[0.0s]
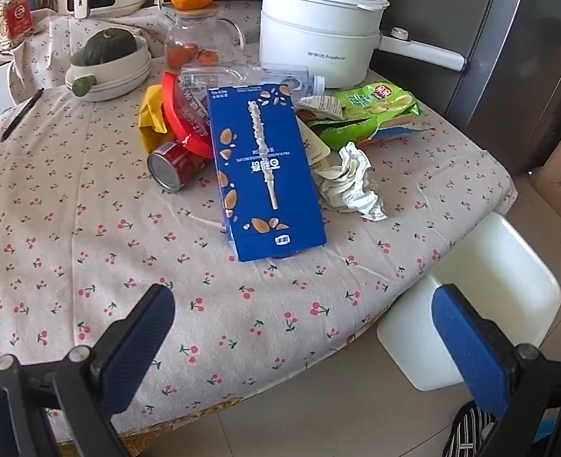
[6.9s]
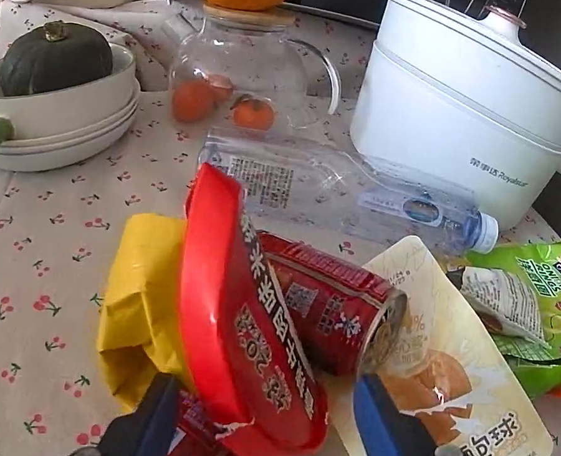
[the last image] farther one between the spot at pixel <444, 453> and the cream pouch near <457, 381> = cream pouch near <457, 381>
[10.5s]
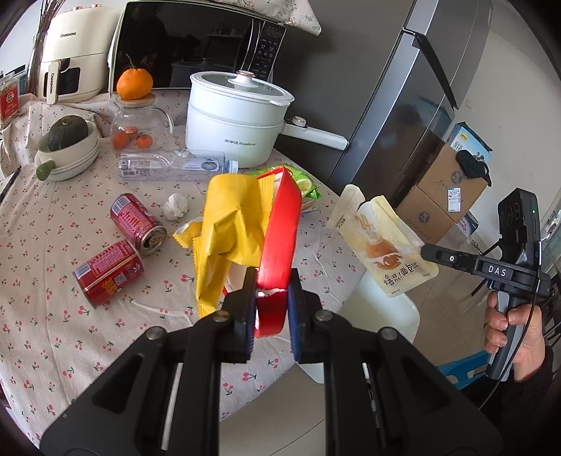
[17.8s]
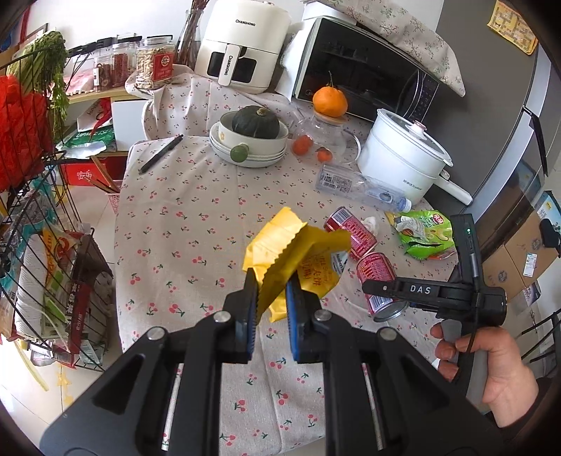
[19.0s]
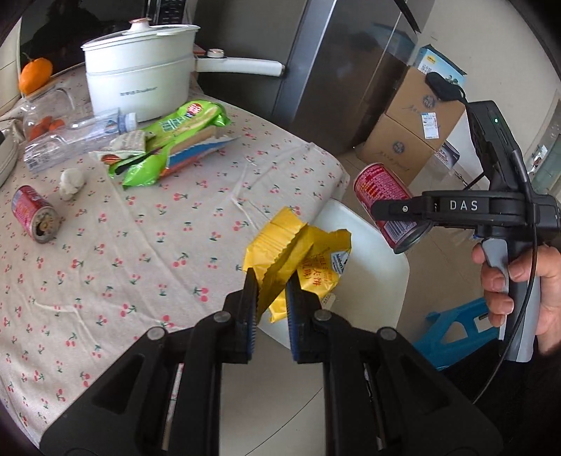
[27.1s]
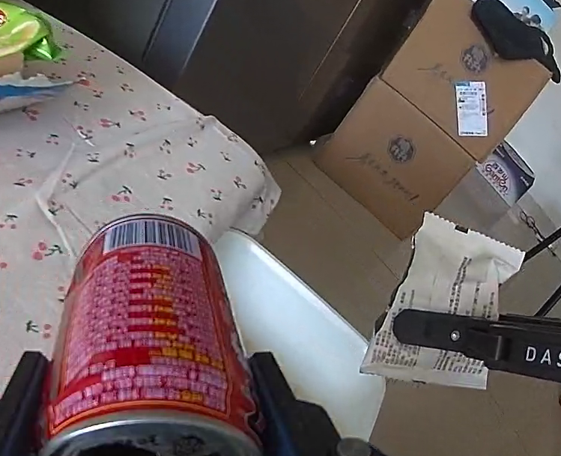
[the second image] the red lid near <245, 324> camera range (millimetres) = 107
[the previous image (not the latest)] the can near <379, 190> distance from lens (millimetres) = 187
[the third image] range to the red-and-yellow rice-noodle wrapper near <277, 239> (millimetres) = 104
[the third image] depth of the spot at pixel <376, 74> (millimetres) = 448
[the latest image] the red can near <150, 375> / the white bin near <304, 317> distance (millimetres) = 365
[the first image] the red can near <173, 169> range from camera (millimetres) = 303
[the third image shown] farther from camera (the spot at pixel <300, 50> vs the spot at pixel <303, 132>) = spot at pixel <300, 50>
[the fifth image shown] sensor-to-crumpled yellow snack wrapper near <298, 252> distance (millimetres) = 105
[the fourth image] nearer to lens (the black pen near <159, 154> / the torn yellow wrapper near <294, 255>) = torn yellow wrapper
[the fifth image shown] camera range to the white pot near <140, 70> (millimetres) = 230
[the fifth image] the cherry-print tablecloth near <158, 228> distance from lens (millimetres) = 218
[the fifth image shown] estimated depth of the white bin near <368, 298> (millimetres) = 415
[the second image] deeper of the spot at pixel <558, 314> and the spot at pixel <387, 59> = spot at pixel <387, 59>
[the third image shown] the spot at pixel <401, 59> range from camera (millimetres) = 371
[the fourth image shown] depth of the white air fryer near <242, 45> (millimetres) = 429
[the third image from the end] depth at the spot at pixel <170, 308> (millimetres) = 210
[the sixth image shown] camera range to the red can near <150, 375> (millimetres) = 83
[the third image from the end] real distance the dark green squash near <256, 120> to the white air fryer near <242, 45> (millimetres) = 272
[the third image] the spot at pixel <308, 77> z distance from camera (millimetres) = 643
